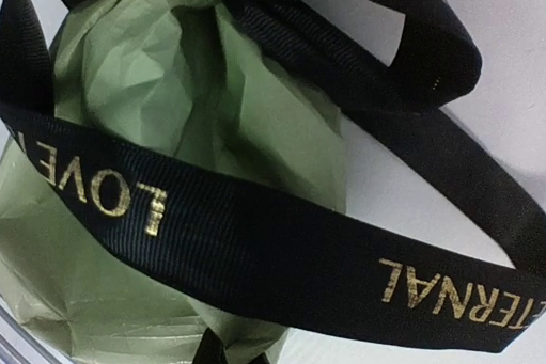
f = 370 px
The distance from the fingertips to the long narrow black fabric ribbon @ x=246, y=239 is 5 cm.
